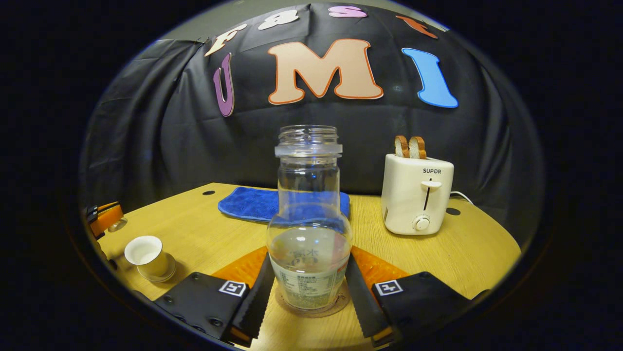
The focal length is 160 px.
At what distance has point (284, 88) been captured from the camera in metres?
0.461

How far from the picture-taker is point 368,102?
0.410m

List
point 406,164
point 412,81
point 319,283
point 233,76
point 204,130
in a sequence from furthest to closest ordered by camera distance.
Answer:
point 204,130
point 233,76
point 412,81
point 406,164
point 319,283

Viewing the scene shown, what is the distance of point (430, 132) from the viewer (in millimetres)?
373

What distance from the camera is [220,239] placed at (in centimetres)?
26.5

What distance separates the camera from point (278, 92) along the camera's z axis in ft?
1.548

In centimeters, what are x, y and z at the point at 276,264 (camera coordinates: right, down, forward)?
(-2.5, 6.9, 9.4)

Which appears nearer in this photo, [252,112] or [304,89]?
[304,89]

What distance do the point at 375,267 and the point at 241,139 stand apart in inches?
25.92

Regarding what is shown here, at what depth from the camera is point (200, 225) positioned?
1.025ft

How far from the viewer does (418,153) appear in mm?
297

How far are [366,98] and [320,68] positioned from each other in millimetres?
201

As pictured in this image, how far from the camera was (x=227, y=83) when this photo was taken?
1.515 feet

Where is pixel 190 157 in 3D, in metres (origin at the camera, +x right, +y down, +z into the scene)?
(-0.746, -0.158, 0.731)

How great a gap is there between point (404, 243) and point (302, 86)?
1.940 ft

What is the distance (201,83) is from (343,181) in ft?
3.360

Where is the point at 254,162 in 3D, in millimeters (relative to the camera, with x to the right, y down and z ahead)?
(-236, -82, 609)

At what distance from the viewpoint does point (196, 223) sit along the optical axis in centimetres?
32.2

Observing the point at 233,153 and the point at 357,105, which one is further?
the point at 233,153

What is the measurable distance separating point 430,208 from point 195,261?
44.4cm

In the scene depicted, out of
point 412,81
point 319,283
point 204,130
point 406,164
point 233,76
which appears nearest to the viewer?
point 319,283

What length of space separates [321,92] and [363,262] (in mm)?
524

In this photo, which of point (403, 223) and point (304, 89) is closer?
point (403, 223)
